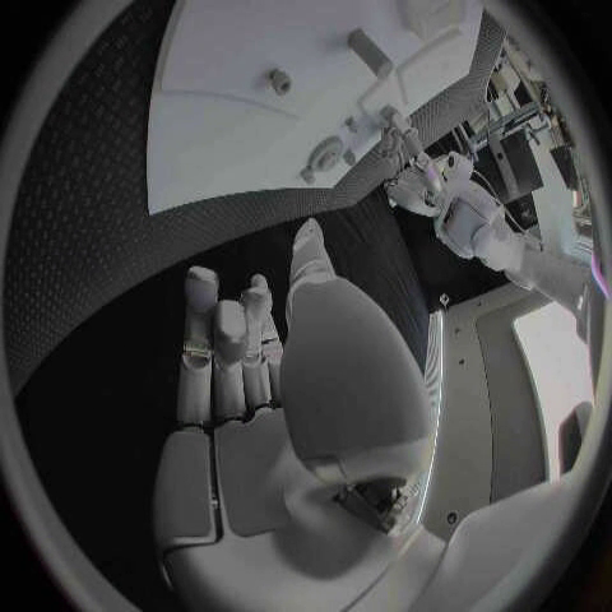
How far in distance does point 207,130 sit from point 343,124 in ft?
0.61

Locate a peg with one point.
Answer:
(278, 79)

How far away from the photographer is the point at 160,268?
217 mm

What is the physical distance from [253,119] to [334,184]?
0.33 m

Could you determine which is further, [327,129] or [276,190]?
[276,190]

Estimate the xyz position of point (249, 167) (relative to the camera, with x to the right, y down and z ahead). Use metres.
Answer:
(-0.063, -0.134, 0.179)

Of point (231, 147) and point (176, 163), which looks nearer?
point (176, 163)

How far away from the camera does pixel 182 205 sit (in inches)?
6.38

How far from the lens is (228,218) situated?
0.26 meters

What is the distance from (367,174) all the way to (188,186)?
512 millimetres

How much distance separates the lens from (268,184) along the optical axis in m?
0.24

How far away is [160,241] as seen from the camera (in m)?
0.18

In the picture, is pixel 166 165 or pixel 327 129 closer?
pixel 166 165

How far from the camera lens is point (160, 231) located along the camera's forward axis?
6.41 inches

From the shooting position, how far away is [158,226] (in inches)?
6.11

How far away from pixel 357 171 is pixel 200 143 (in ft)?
1.38

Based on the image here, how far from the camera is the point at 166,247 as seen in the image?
19.7cm

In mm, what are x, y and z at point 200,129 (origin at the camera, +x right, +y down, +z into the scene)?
(-78, -110, 93)
